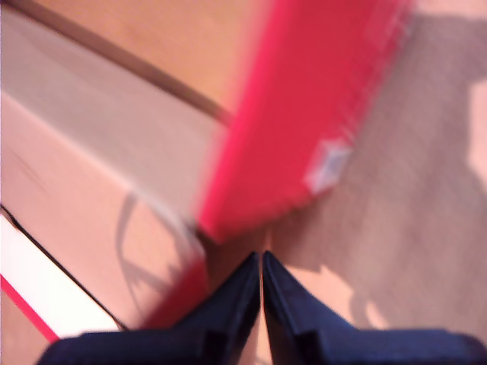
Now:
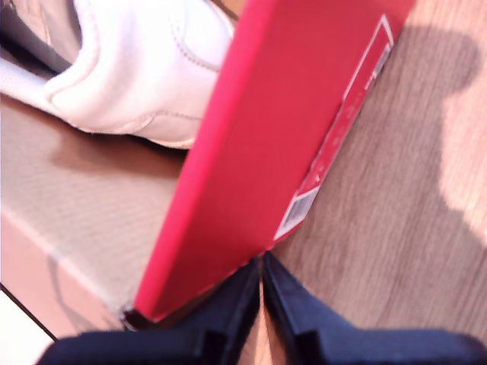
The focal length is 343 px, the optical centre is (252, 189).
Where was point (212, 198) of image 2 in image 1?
moved
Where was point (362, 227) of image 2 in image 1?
[381, 187]
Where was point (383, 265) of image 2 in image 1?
[399, 223]
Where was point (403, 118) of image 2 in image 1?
[428, 80]
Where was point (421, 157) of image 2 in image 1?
[444, 118]
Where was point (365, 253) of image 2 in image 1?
[383, 212]
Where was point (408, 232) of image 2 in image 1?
[426, 192]
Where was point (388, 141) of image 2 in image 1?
[412, 103]
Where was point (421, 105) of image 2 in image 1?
[447, 67]
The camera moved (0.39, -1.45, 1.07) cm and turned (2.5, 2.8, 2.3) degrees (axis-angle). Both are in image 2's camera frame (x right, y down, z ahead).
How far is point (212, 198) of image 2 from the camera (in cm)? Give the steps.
Same point in image 1: it moved, so can't triangulate
Estimated depth ≈ 8.0 cm
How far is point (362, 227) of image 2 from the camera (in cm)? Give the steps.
Same point in image 1: (381, 187)
Lens distortion: small
Without the rotation = (381, 187) rotated by (-2.5, -2.8, -2.3) degrees = (362, 197)
Shift in y = 197 − 227 = -30 px
Pixels from centre = 197 − 189 = 8 px
Depth = (focal length × move down − pixels from centre × move ahead) ÷ shift = (343 × (-1.45) − 8 × 1.07) ÷ (-30) = (-497.35 − 8.56) ÷ (-30) = -505.91 ÷ (-30) = 16.9 cm
